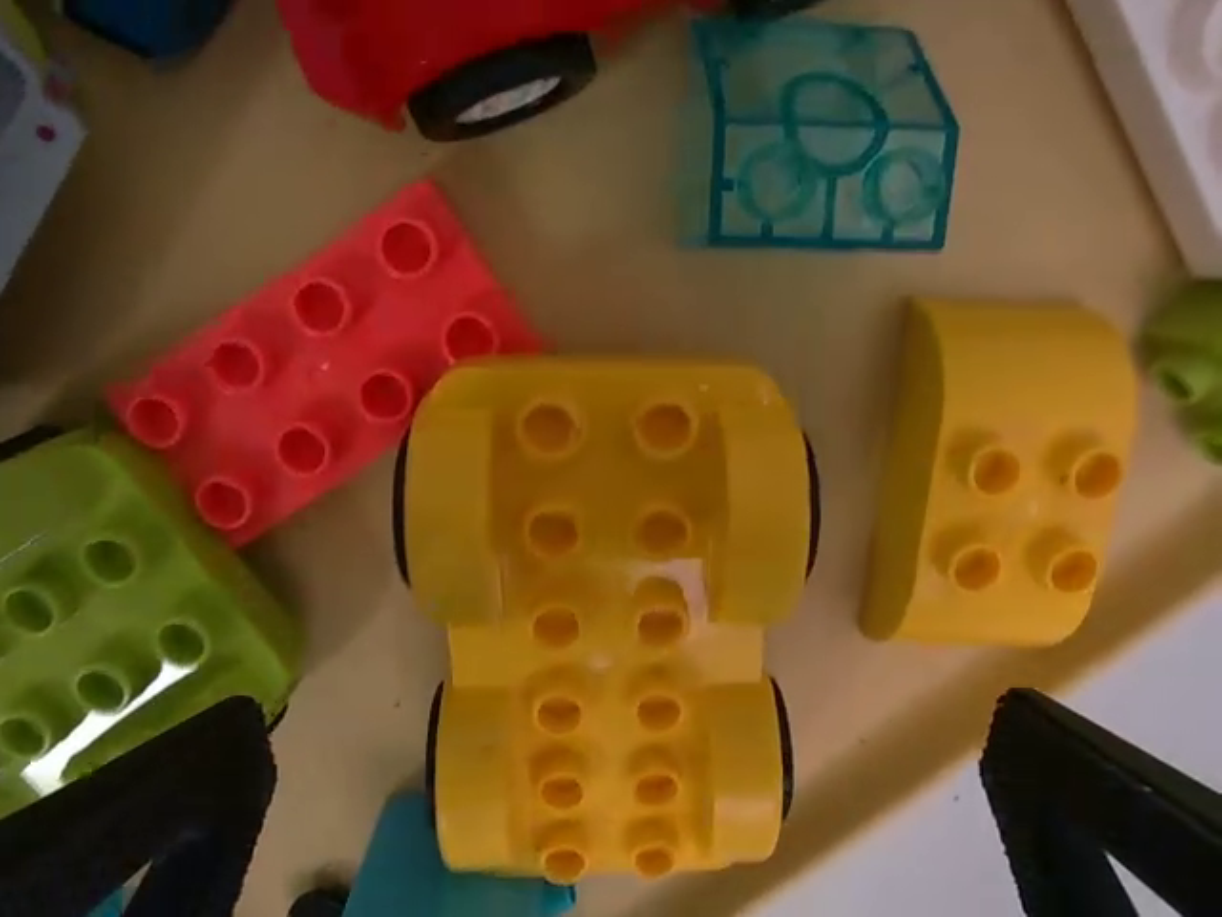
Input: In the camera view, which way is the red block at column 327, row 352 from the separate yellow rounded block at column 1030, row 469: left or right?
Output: left
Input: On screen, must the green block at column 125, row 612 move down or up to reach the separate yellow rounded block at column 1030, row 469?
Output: up
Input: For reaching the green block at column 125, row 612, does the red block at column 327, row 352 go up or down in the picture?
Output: down
